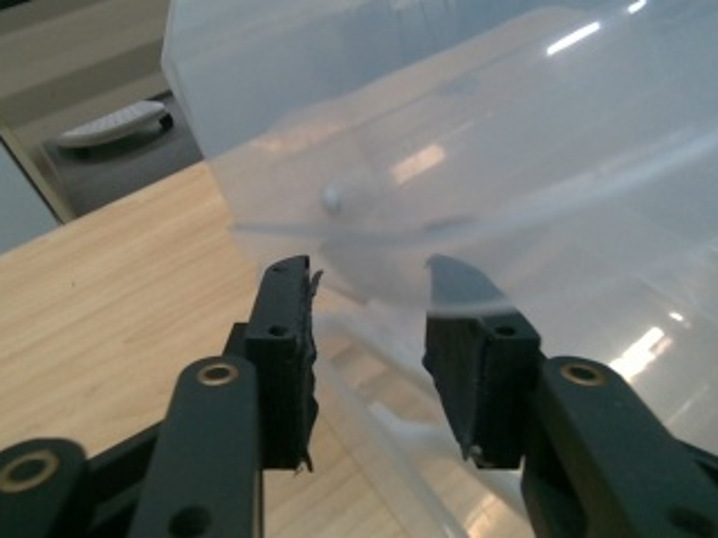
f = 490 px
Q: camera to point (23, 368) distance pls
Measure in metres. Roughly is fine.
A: Around 0.31 metres.
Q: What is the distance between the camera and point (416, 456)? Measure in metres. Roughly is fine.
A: Around 0.25 metres.
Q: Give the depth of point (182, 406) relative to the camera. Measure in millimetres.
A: Around 62 millimetres.
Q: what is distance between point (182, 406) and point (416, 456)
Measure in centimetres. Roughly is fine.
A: Around 21 centimetres.
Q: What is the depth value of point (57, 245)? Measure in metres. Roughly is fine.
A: Around 0.41 metres.
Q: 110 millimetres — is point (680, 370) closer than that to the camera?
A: No.
